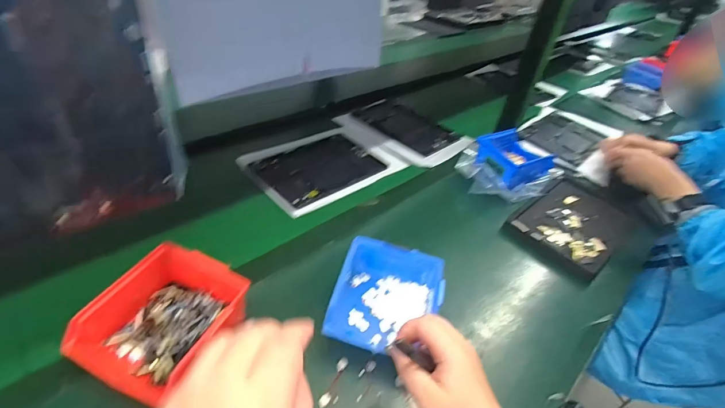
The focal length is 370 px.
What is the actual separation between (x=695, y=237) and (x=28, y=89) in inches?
31.13

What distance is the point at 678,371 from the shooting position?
686mm

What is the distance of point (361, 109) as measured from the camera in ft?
3.059

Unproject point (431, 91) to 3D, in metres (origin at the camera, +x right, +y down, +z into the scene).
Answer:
(0.229, -0.376, 1.247)

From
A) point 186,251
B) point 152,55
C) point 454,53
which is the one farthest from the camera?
point 454,53

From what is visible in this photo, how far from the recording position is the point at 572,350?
50.0cm

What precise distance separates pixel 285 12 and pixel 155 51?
0.685 meters

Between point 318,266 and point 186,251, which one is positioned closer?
point 186,251

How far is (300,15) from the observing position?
881mm

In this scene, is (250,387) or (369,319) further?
(369,319)

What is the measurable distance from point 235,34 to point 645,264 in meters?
1.002

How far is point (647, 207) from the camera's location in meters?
0.642

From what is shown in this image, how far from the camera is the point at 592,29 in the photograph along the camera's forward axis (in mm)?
2035

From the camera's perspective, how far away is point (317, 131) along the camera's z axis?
0.848 m

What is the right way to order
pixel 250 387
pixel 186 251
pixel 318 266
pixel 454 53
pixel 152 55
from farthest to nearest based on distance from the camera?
1. pixel 454 53
2. pixel 318 266
3. pixel 186 251
4. pixel 152 55
5. pixel 250 387

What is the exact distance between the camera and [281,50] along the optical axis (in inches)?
36.22

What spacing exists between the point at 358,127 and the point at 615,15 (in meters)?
1.887

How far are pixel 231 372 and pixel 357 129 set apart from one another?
71.3 centimetres

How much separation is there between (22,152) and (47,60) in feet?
0.259

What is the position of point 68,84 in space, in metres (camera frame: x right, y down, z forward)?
(-0.203, -0.083, 0.258)

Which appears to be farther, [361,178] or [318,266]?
[361,178]

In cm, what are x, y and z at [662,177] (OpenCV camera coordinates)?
(53.2, -4.6, 66.4)

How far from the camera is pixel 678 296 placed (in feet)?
2.096
